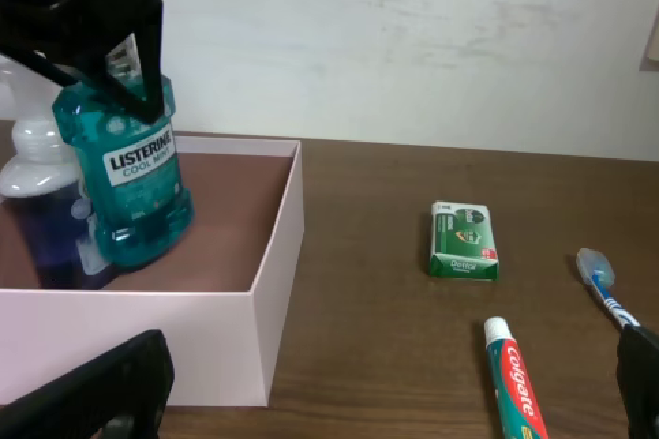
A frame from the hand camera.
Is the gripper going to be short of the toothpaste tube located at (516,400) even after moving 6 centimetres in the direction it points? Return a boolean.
True

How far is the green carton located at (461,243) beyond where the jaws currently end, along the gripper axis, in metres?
0.255 metres.

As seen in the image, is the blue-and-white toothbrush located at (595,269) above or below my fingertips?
Above.

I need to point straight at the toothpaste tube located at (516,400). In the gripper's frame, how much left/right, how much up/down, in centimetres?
7.7 centimetres right, 14.6 centimetres down.

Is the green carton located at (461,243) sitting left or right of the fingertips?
Right.

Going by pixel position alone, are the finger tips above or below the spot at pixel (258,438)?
Above.

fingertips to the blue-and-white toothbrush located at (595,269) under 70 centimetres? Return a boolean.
True

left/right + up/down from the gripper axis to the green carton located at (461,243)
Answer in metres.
0.065 metres right, 0.126 metres down.

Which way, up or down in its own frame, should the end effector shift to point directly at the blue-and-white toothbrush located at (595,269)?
Down.

